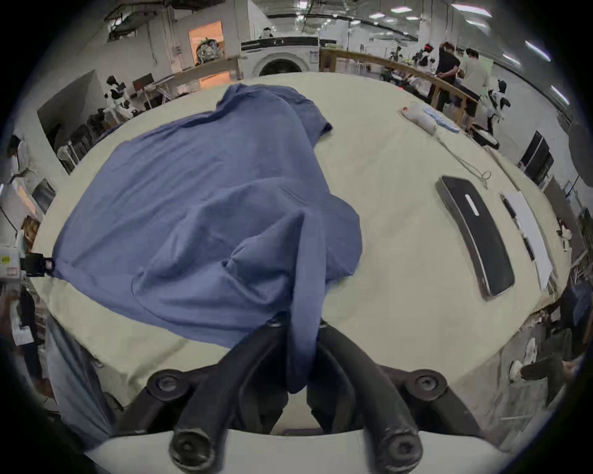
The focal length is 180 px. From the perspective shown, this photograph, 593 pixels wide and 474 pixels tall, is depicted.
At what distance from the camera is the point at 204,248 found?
0.146m

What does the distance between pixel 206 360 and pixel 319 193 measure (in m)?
0.175

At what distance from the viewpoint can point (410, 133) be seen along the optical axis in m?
0.254

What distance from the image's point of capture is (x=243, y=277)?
0.419ft

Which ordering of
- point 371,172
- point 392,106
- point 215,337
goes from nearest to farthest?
point 215,337 < point 371,172 < point 392,106

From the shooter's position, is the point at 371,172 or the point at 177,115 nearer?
the point at 371,172

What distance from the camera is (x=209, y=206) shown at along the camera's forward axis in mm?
150

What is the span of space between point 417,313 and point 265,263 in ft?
0.410

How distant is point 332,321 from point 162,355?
0.154 metres

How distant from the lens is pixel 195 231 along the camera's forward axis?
144 millimetres

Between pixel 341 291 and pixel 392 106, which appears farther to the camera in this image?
pixel 392 106

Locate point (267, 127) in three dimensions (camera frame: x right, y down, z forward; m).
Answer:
(-0.046, -0.171, 0.238)

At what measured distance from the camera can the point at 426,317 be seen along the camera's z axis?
0.103 meters

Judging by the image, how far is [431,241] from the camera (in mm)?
137

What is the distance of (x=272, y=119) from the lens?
244mm

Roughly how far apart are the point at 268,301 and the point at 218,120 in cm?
37.5

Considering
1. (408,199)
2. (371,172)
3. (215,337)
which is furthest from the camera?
(371,172)

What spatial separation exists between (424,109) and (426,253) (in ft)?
1.899

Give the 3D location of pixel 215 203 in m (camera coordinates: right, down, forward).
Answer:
(-0.076, -0.031, 0.151)

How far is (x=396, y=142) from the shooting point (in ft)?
0.756

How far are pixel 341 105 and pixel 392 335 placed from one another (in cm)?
43.4

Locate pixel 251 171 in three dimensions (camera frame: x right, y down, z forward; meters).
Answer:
(-0.054, -0.079, 0.197)
